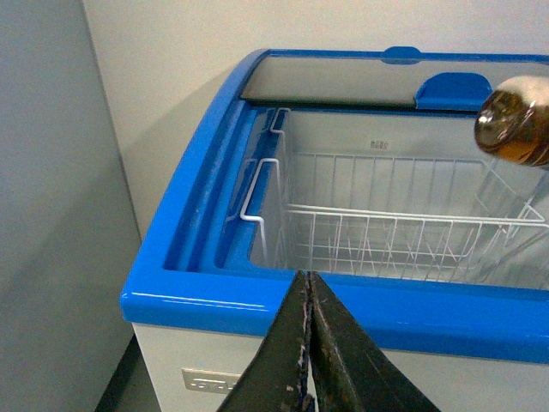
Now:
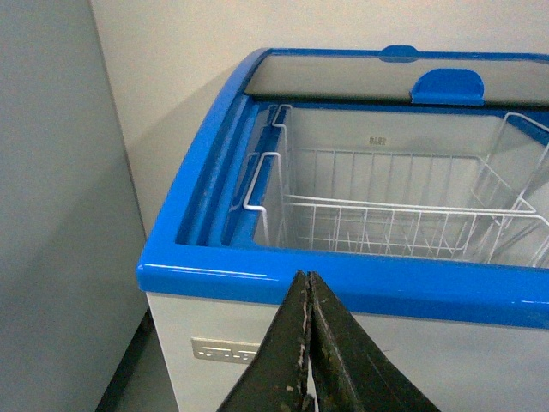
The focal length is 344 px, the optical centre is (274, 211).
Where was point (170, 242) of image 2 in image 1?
[158, 268]
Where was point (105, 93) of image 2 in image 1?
[99, 95]
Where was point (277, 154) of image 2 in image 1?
[275, 161]
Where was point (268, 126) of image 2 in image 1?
[266, 131]
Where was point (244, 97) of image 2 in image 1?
[241, 102]
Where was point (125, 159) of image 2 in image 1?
[120, 161]
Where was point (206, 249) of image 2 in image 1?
[197, 276]
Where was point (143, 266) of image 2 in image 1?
[128, 295]
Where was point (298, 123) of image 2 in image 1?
[297, 127]
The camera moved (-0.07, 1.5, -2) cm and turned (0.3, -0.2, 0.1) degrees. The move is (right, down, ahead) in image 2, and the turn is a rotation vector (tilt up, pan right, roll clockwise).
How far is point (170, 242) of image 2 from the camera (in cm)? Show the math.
Match in image 1: (158, 268)
Lens distortion: small
With the camera's turn undone = (158, 268) rotated by (-0.3, 0.2, -0.1) degrees = (159, 270)
Disparity in y = 270 − 242 = 28 px
Pixels from centre = 270 − 211 = 59 px
Depth = (focal length × move down − pixels from centre × move ahead) ÷ disparity = (344 × 1.5 − 59 × (-2)) ÷ 28 = (516 − (-118)) ÷ 28 = 634 ÷ 28 = 22.6 cm
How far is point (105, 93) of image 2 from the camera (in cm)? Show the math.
Match in image 1: (99, 95)
Lens distortion: small
With the camera's turn undone = (99, 95) rotated by (-0.3, 0.2, -0.1) degrees = (101, 98)
Disparity in y = 98 − 93 = 5 px, too small to triangulate
Depth by eye ≈ 74.1 cm
